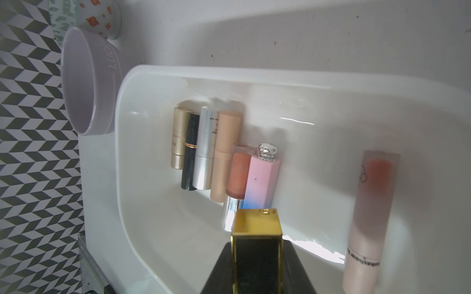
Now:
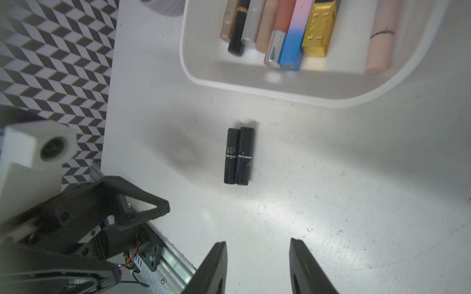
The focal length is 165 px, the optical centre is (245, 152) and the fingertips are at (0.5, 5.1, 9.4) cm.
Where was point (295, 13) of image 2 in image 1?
[249, 183]
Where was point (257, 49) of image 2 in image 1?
[212, 198]
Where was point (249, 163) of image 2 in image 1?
out of view
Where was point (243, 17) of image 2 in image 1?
[191, 156]
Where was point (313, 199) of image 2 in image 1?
out of view
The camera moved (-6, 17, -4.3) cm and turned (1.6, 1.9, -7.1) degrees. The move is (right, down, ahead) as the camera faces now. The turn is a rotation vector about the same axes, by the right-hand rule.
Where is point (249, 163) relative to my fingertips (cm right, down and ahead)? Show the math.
In image 1: out of view, so can't triangulate
Estimated depth ≈ 23.0 cm
Right of the camera ≈ 0.5 cm
Down from the camera ≈ 1.3 cm
Offset = (right, down, depth) − fingertips = (0.5, 1.3, 23.0) − (0.5, 5.1, 9.4) = (0.0, -3.8, 13.6) cm
Between the fingers? no
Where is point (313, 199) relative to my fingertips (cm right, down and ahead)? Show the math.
In image 1: out of view, so can't triangulate
Estimated depth ≈ 19.6 cm
Right of the camera ≈ 8.0 cm
Down from the camera ≈ 5.1 cm
Offset = (right, down, depth) − fingertips = (8.0, 5.1, 19.6) − (0.5, 5.1, 9.4) = (7.5, 0.0, 10.2) cm
Between the fingers? no
